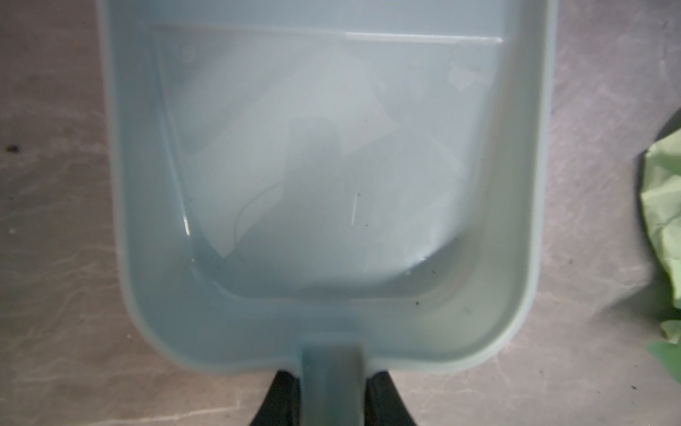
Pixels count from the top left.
Guess how far the spot at 539,243 is from the lens. No need to be exact.
Depth: 0.10 m.
the spot at 600,225 further than 0.05 m from cam
Reply YES or NO.
YES
Need depth of the spot at 298,54 from the camera. No need to be exact.
Around 0.08 m.
Say the depth of the spot at 211,83. No need to be exact.
Maybe 0.08 m.
How far off is the spot at 600,225 from the spot at 145,108? No need to be exact.
Approximately 0.18 m.
